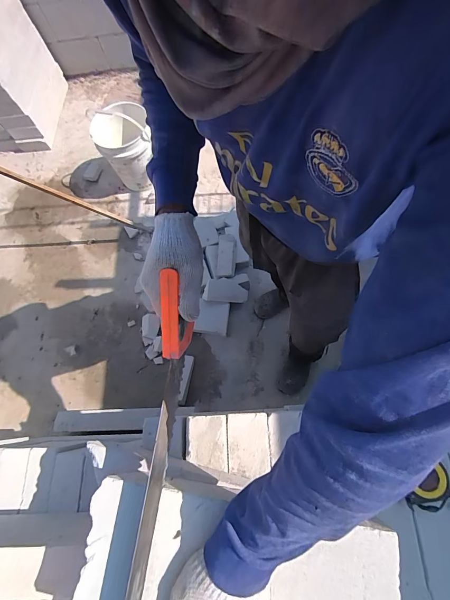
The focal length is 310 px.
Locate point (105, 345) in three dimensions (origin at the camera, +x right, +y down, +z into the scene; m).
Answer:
(-0.558, 0.211, 1.442)

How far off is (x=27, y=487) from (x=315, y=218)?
89.3 cm

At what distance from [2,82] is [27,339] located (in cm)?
125.0

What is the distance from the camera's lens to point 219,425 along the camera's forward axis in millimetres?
569

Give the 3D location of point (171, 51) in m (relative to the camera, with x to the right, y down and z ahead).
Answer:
(-0.030, -0.139, 0.172)

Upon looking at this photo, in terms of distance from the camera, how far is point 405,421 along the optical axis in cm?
18.9

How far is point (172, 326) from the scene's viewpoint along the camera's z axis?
1.318 ft

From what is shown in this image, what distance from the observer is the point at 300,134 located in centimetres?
21.2

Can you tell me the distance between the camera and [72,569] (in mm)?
523

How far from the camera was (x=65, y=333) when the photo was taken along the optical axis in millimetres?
1471

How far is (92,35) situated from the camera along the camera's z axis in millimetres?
1765

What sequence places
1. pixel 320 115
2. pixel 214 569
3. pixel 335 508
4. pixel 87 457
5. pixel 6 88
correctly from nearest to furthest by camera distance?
pixel 320 115
pixel 335 508
pixel 214 569
pixel 87 457
pixel 6 88

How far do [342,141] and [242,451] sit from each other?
0.52 metres

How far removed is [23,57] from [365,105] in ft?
7.22

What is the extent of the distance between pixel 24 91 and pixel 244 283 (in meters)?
1.55

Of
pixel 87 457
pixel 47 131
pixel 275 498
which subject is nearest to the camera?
pixel 275 498

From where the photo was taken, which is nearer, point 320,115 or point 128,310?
point 320,115

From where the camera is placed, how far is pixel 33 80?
169.8 centimetres

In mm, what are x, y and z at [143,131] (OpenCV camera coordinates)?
(-367, -763, 1393)

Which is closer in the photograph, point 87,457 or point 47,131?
point 87,457

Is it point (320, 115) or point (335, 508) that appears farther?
point (335, 508)

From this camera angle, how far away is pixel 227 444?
0.56m

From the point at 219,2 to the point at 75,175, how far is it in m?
1.94
